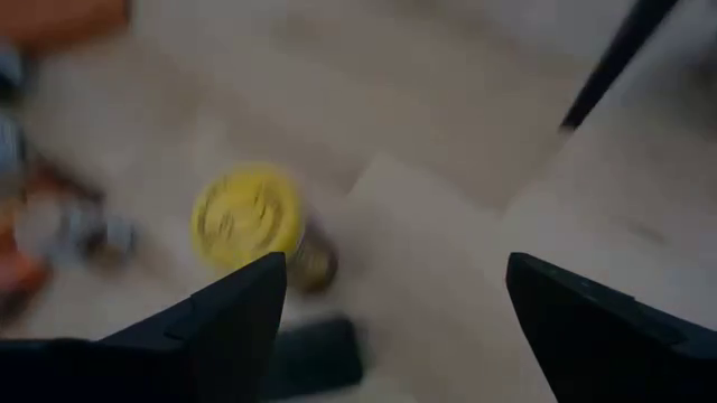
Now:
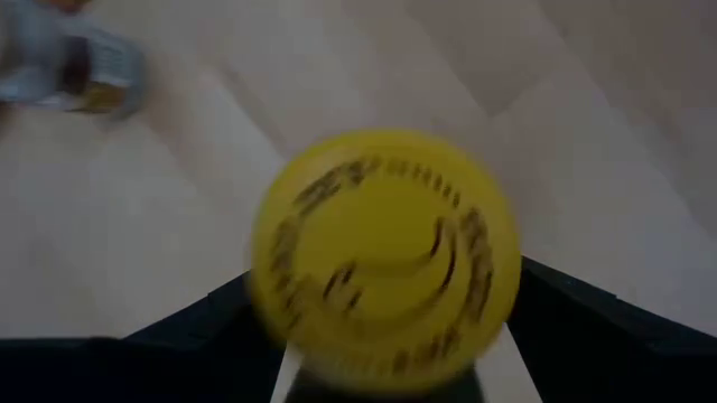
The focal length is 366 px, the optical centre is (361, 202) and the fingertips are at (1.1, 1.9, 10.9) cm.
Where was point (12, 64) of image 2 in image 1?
[66, 237]
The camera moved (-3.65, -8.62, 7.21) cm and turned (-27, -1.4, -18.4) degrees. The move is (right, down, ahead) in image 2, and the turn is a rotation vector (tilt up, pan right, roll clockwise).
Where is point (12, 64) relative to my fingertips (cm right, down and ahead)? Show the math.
Same point in image 1: (66, 237)
Lens distortion: small
Without the rotation = (66, 237) rotated by (27, 1.4, 18.4) degrees = (76, -48)
Shift in y = -48 - 64 = -112 px
Pixels from centre = -48 - 202 = -250 px
Depth = (focal length * move down - pixels from centre * move ahead) / shift = (366 * (-8.62) - (-250) * 7.21) / (-112) = (-3154.92 - (-1802.5)) / (-112) = -1352.42 / (-112) = 12.1 cm
Right of the camera: about -11.7 cm
Down from the camera: about -4.6 cm
From the fingertips = (right, down, depth) - fingertips = (-11.7, -4.6, 12.1) - (1.1, 1.9, 10.9) = (-12.8, -6.5, 1.2) cm
Would the fingertips close on that exact spot? no
